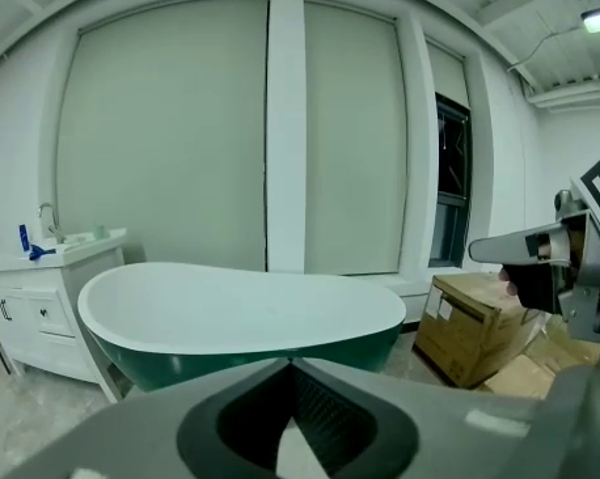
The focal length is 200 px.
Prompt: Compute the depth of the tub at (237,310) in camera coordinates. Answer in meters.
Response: Maybe 0.932 m.

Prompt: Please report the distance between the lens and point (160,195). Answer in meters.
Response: I'd say 0.988 m.

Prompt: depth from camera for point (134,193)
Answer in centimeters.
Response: Roughly 94.6 cm.

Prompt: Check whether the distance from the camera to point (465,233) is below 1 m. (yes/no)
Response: no

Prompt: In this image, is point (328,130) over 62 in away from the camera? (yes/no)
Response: no

